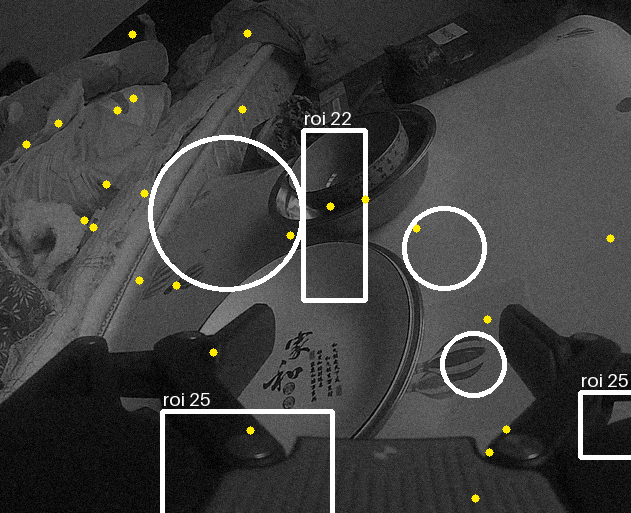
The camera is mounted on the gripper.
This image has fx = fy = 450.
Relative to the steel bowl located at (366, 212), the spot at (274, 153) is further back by 342 millimetres.
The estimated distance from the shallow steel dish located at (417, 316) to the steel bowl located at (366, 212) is 131 millimetres.
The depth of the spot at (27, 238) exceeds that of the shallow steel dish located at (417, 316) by 473 millimetres.
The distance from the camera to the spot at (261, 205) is 549 millimetres.
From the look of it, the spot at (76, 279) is 610 millimetres from the camera.
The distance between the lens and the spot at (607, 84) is 335 millimetres.
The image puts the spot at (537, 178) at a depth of 314 millimetres.
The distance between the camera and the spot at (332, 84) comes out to 927 millimetres.
